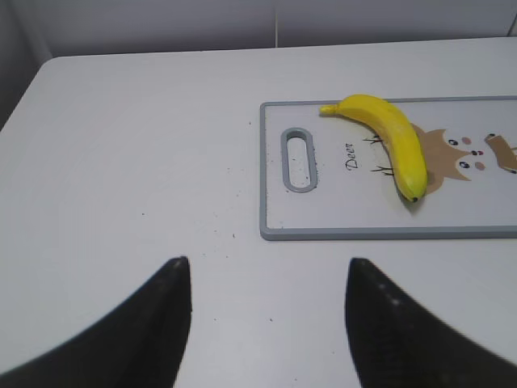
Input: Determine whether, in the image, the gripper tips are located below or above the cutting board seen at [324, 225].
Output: The gripper tips appear below the cutting board seen at [324, 225] in the image.
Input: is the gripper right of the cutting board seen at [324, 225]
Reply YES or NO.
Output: NO
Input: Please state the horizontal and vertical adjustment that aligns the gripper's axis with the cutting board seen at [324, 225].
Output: To center the cutting board seen at [324, 225] on the tool axis, the gripper moves 6.5 cm to the right and 11.9 cm down.
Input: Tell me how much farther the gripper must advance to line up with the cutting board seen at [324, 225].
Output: Moving straight along its axis, the tool tip reaches the level of the cutting board seen at [324, 225] after 27.5 cm.
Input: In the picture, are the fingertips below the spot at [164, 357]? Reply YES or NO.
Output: NO.
